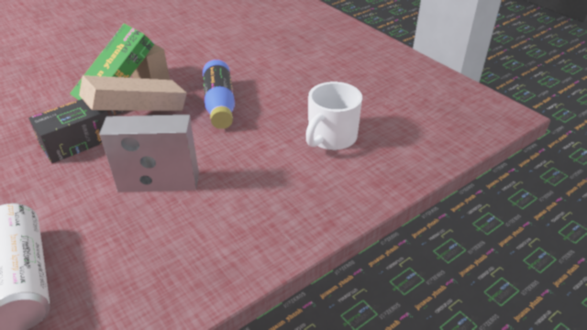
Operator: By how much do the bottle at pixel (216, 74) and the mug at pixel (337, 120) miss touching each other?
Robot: 10.6 cm
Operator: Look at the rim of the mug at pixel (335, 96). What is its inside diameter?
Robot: 6.3 cm
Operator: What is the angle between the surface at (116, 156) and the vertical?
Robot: 0 degrees
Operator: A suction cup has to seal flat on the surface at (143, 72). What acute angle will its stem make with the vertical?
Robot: 90 degrees
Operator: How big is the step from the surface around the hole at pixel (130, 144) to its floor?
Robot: 0.8 cm
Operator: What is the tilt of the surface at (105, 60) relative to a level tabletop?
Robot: 33 degrees
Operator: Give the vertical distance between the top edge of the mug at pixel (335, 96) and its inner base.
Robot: 6.1 cm
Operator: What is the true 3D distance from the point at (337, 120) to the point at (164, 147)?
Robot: 22.1 cm
